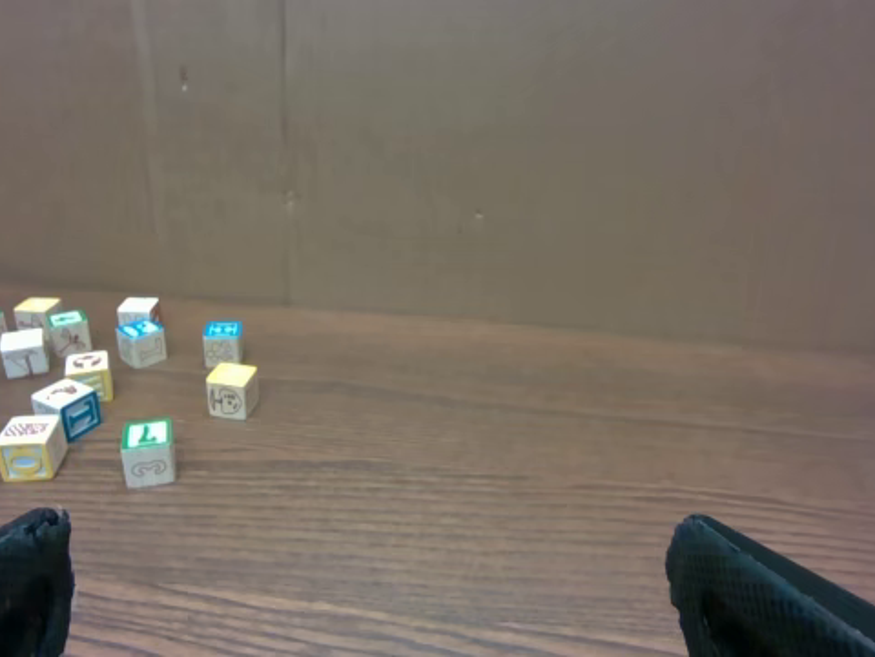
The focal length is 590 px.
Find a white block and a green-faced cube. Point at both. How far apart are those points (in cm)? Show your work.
White block: at (143, 334), depth ≈ 50.3 cm
Green-faced cube: at (146, 444), depth ≈ 36.8 cm
Difference in the image plane ≈ 8.8 cm
Depth difference = 50.3 − 36.8 = 13.5 cm
Distance = √(difference in the image plane² + depth difference²) = √(8.8² + 13.5²) = 16.1 cm
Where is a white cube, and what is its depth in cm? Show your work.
Pixel: (20, 344)
Edges: (19, 330), (28, 375)
Size in the image = √((28 − 19)² + (375 − 330)²) = 46 px
True size ≈ 3.8 cm
Depth = focal length × true size / size in the image = 590 × 3.8 / 46 = 48.7 cm
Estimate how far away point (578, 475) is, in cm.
40.6
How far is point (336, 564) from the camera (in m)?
0.328
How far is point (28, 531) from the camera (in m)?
0.084
